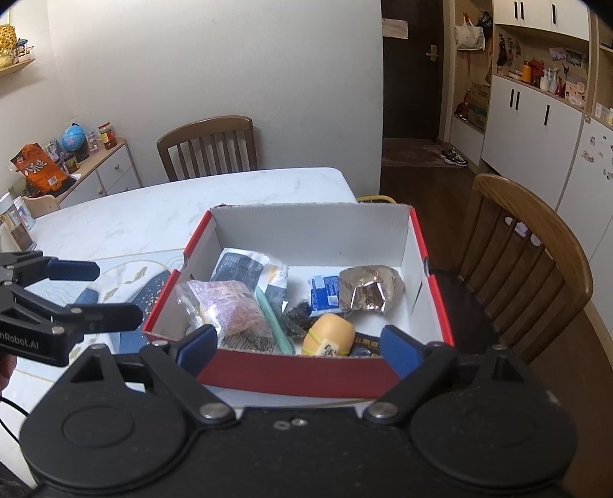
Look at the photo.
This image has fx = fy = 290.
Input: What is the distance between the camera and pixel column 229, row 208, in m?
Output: 0.379
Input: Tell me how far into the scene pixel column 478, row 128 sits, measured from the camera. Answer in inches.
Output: 78.6
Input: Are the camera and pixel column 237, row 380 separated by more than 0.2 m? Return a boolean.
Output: true
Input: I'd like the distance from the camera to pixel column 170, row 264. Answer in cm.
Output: 47.0
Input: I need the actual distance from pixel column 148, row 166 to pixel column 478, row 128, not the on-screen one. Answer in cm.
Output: 260.5
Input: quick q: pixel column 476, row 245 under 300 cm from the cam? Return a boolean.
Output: true
